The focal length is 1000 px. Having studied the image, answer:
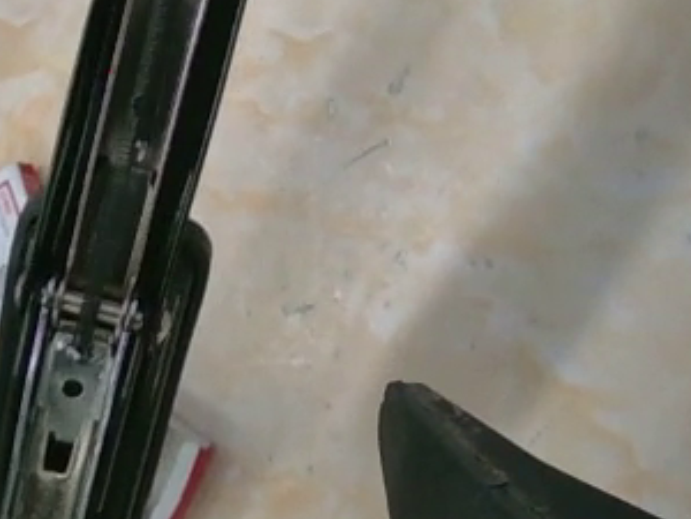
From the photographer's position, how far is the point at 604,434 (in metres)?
0.287

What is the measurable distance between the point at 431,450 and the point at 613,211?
0.187m

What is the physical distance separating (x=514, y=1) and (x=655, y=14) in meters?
0.042

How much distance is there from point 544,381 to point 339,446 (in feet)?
0.225

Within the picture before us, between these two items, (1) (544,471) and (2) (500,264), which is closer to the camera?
(1) (544,471)

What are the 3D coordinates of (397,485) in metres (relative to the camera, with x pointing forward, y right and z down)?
(0.141, 0.007, 0.031)

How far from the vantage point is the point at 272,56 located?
0.356 meters

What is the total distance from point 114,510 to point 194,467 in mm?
145

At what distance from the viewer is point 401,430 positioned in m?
0.138

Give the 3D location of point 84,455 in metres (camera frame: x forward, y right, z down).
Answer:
(0.180, -0.049, 0.036)

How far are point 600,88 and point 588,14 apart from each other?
0.075 ft

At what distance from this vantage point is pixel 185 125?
157 mm

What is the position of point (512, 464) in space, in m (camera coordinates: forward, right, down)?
(0.110, 0.017, 0.022)

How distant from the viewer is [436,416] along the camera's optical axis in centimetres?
12.6

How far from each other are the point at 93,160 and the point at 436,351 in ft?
0.575

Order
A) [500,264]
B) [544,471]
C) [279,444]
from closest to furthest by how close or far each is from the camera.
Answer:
1. [544,471]
2. [500,264]
3. [279,444]

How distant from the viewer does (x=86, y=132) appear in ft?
0.511

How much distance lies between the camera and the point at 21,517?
0.185 m

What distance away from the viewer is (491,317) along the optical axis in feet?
1.004

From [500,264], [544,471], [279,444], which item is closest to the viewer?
[544,471]

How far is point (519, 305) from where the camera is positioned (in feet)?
0.993

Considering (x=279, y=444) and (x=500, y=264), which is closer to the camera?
(x=500, y=264)
